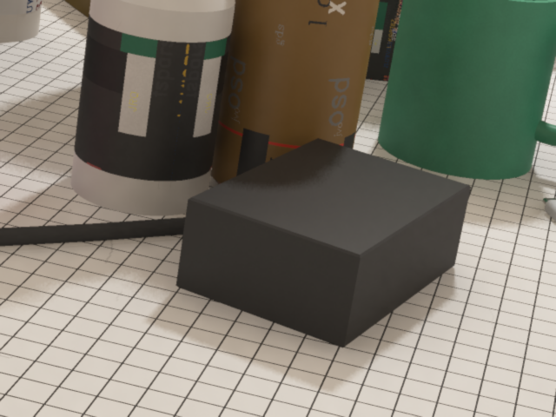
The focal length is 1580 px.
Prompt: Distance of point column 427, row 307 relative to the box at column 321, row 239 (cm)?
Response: 6.9 cm

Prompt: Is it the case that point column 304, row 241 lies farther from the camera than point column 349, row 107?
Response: No

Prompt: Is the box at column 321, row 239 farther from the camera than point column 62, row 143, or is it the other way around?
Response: Point column 62, row 143

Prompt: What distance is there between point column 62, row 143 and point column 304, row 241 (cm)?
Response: 19.2 cm

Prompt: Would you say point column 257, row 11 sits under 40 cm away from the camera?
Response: No

